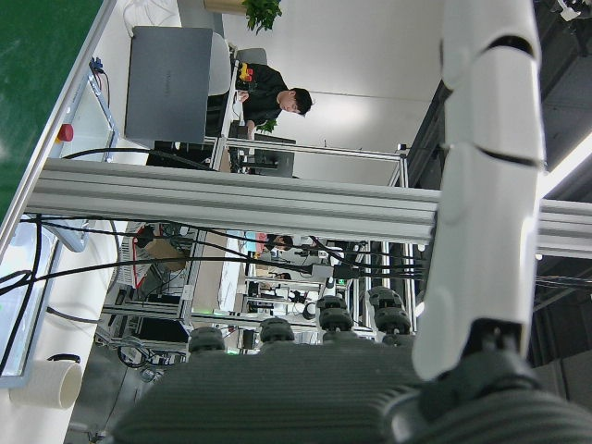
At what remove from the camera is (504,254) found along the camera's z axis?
69 millimetres

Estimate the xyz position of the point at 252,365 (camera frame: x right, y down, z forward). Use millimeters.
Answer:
(-9, 29, 88)

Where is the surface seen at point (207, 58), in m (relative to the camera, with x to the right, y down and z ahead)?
(-0.240, -0.447, 1.150)

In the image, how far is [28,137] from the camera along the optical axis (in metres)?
0.330

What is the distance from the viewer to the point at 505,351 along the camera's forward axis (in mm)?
67

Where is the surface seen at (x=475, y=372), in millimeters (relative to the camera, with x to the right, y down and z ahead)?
(28, 23, 68)

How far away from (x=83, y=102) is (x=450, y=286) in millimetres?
855

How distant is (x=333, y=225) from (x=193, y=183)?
16.5 cm

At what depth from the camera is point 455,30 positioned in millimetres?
85

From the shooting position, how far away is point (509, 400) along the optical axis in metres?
0.064

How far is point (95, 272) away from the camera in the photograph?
1.084 meters

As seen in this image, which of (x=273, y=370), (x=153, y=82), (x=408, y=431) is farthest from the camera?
(x=153, y=82)

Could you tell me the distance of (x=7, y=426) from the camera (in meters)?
0.787

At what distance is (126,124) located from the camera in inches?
47.78

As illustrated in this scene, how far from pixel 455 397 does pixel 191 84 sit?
1209mm

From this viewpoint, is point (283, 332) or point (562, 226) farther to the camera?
point (562, 226)

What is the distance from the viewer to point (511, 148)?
0.228 feet

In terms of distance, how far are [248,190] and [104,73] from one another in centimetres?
75.3

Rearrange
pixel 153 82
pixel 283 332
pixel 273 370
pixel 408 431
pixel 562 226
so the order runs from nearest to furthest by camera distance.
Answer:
pixel 408 431 → pixel 273 370 → pixel 283 332 → pixel 562 226 → pixel 153 82

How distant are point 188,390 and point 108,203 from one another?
44.0cm

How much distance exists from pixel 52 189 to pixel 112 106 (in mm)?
719

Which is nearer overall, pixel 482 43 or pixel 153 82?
pixel 482 43
